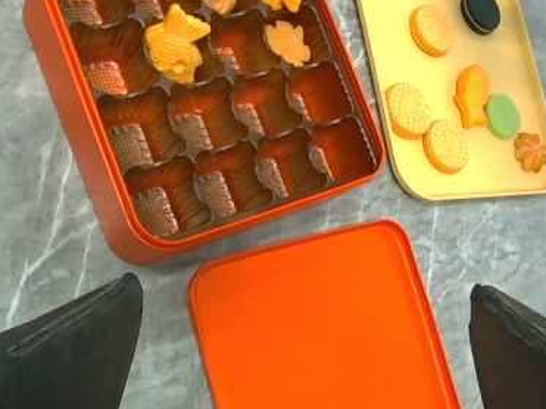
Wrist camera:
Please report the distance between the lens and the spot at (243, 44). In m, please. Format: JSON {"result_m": 0.409}
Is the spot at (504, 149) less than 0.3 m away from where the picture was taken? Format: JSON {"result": false}
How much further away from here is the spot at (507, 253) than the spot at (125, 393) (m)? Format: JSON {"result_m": 0.176}
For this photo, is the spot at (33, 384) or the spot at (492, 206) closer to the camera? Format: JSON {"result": "spot at (33, 384)"}
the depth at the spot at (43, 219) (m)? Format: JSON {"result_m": 0.341}
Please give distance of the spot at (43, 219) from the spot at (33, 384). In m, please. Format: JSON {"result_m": 0.259}
